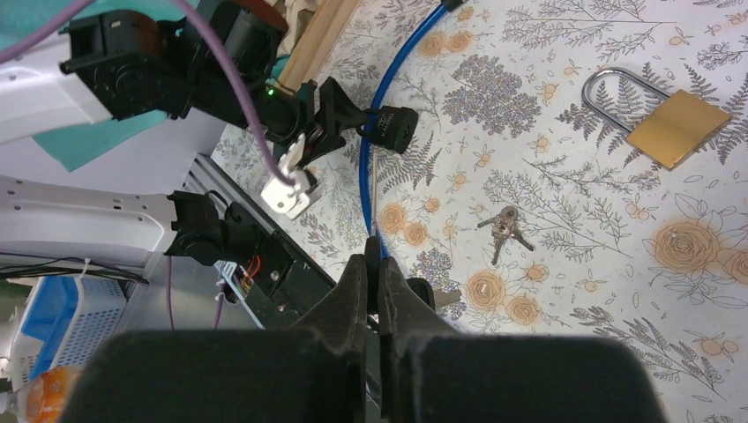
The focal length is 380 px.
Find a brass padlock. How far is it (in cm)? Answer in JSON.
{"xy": [684, 121], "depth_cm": 31.2}
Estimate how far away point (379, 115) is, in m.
0.494
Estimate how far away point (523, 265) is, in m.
0.377
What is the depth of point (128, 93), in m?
0.317
